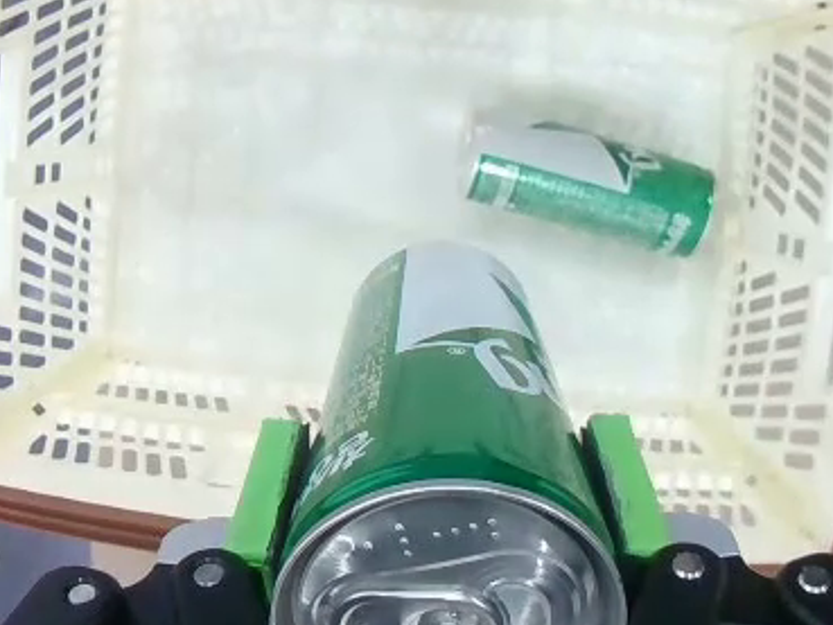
<question>How wide does the green can located at <556, 172> measure?</question>
<answer>About 4.8cm</answer>
<question>Please, the length of the green can located at <556, 172>?</question>
<answer>About 13.2cm</answer>
<question>If you measured straight from the basket located at <204, 64> to the green can located at <556, 172> with a ruler, what would you get?</question>
<answer>About 20.8cm</answer>
